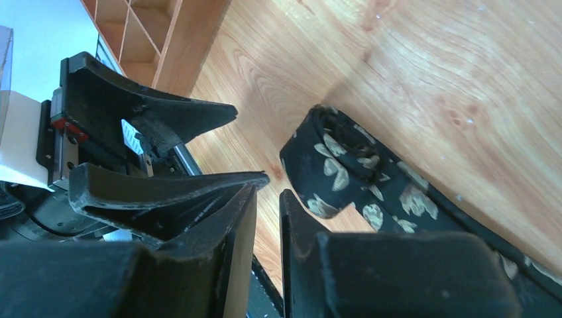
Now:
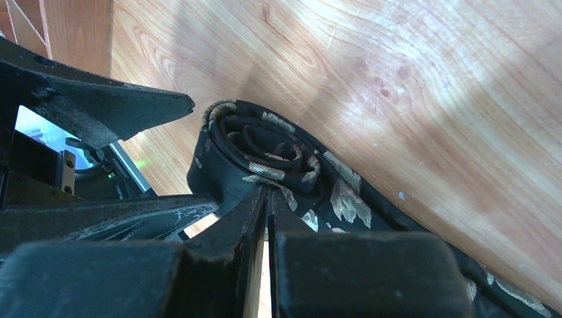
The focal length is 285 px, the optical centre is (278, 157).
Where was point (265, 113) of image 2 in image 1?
[356, 125]
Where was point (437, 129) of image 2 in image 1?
[495, 151]
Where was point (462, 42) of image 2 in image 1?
[520, 94]
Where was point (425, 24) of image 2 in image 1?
[494, 79]
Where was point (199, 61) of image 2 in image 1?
[295, 82]
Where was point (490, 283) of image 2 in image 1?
[528, 265]
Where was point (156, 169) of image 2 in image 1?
[219, 168]
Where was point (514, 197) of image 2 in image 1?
[549, 202]
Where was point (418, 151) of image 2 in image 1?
[477, 165]
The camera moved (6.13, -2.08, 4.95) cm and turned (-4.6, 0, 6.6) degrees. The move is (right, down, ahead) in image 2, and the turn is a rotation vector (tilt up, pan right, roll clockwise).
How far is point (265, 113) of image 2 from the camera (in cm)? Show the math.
Match in image 1: (356, 125)
Lens distortion: small
Corrected for the turn = (356, 125) rotated by (4.6, 0, -6.6) degrees = (351, 93)
Shift in x = 351 − 265 = 86 px
Pixels from centre = 351 − 278 = 73 px
Depth = (focal length × move right − pixels from centre × move ahead) ÷ shift = (285 × 6.13 − 73 × 4.95) ÷ 86 = (1747.05 − 361.35) ÷ 86 = 1385.7 ÷ 86 = 16.1 cm
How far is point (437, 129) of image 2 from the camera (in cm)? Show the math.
Match in image 1: (495, 151)
Lens distortion: small
Corrected for the turn = (495, 151) rotated by (4.6, 0, -6.6) degrees = (493, 103)
Shift in x = 493 − 437 = 56 px
Pixels from centre = 493 − 278 = 215 px
Depth = (focal length × move right − pixels from centre × move ahead) ÷ shift = (285 × 6.13 − 215 × 4.95) ÷ 56 = (1747.05 − 1064.25) ÷ 56 = 682.8 ÷ 56 = 12.2 cm
